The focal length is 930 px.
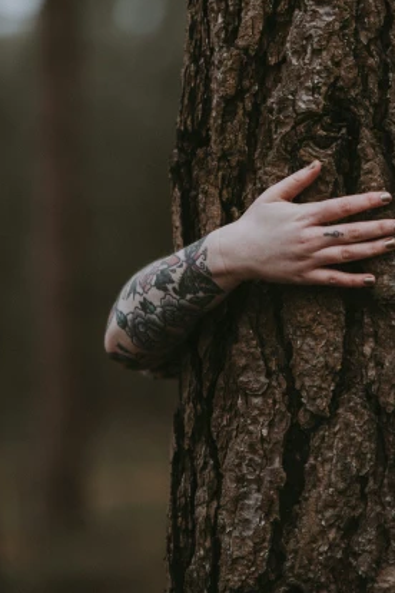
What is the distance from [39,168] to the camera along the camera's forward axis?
10.1m

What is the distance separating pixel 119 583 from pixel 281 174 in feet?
23.2

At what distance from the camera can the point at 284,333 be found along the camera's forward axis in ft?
6.70

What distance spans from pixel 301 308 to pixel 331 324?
2.9 inches

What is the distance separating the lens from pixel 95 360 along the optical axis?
19.8 m

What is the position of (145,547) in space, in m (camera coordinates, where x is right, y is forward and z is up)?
(-0.53, 9.59, -2.52)

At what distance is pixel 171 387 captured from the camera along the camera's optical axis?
21091 millimetres

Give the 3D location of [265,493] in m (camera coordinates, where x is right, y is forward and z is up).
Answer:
(0.15, 2.03, -0.42)

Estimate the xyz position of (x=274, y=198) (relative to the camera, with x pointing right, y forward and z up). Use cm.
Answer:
(16, 197, 21)

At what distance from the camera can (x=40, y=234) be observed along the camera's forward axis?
10115 millimetres

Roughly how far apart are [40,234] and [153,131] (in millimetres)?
9498

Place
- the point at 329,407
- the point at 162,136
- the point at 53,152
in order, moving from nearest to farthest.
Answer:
the point at 329,407, the point at 53,152, the point at 162,136

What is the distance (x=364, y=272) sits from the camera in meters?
1.97

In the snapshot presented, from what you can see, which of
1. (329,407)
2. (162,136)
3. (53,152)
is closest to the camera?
(329,407)

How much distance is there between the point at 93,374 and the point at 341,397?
1821cm

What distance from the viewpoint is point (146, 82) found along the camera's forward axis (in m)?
19.7

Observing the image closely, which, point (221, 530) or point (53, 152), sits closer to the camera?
point (221, 530)

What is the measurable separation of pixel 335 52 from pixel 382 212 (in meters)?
0.36

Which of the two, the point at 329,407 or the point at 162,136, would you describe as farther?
the point at 162,136

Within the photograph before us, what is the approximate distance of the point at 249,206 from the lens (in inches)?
81.1

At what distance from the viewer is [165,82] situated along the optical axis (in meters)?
19.0

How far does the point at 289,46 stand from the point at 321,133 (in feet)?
0.67

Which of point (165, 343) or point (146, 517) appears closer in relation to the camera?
point (165, 343)
